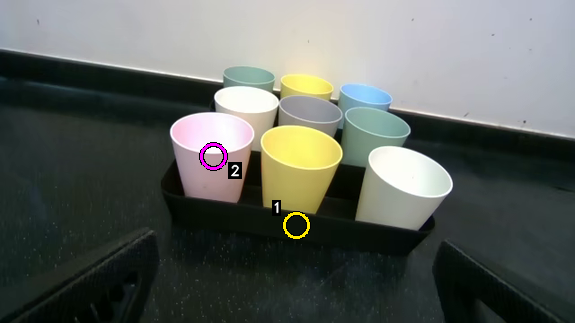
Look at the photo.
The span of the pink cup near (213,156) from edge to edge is 67 millimeters.
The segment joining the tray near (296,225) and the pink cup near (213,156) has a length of 100 millimeters.
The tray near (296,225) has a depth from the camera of 272 millimeters.
